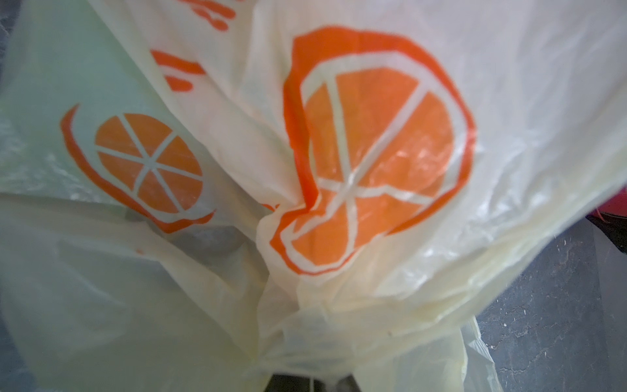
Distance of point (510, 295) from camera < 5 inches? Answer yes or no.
No

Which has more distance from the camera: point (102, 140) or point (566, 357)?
Point (566, 357)

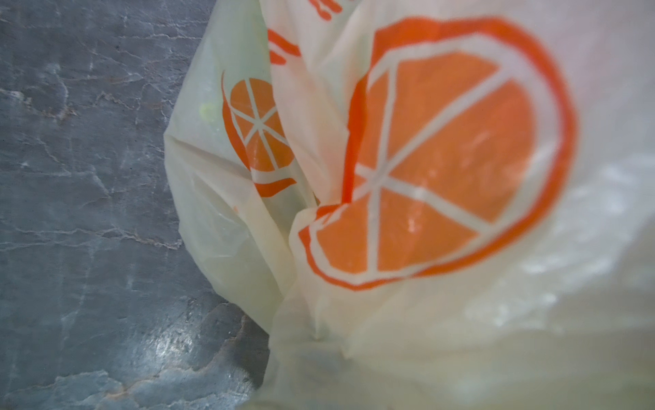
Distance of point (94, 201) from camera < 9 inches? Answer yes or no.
Yes

